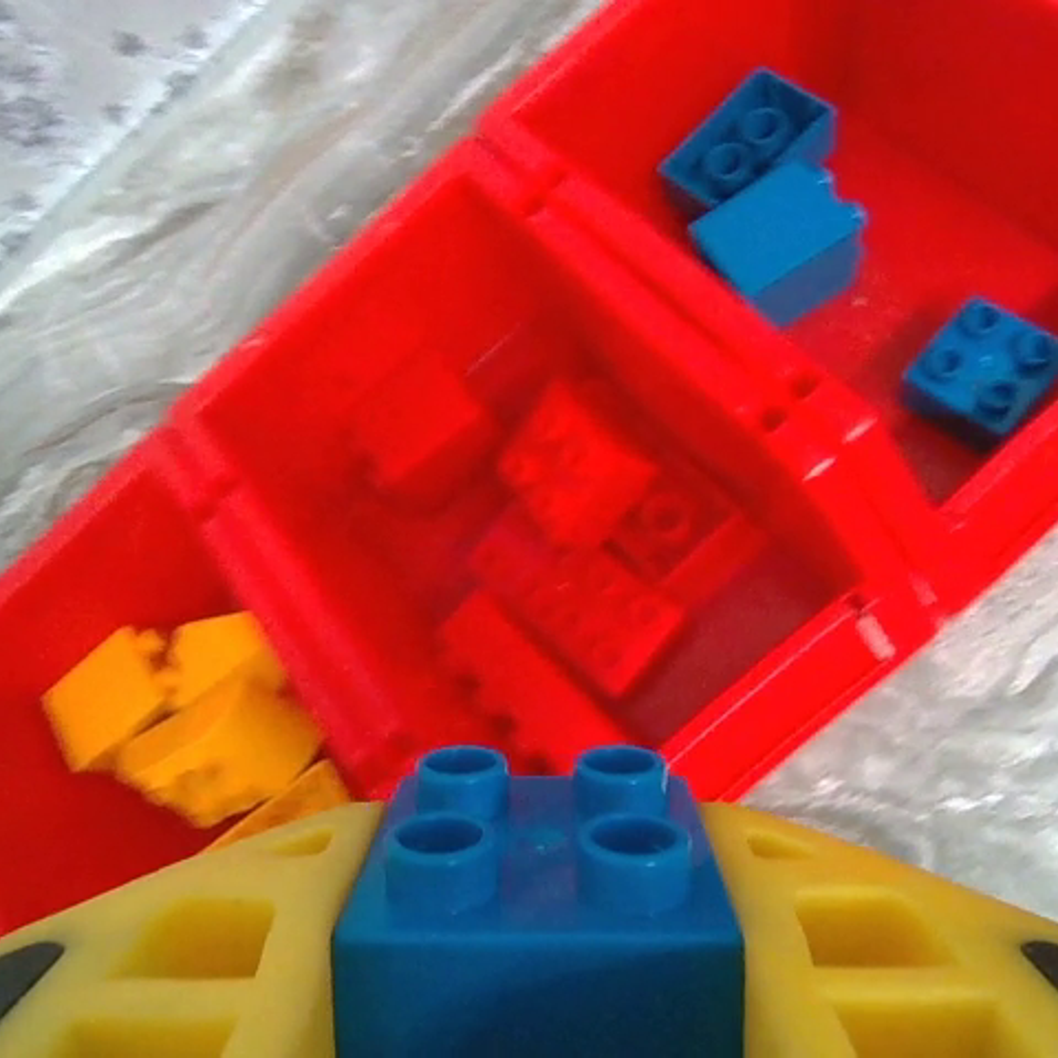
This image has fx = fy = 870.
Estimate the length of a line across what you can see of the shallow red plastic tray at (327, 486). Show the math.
Physical span ≈ 17.9 cm
Opposite edges: (366, 233), (811, 731)
Span in the image = √((811 - 366)² + (731 - 233)²) = 668 px
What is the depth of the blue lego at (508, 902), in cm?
7.1
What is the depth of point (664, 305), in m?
0.209
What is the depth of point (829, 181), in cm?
25.1
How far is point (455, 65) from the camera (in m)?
0.353
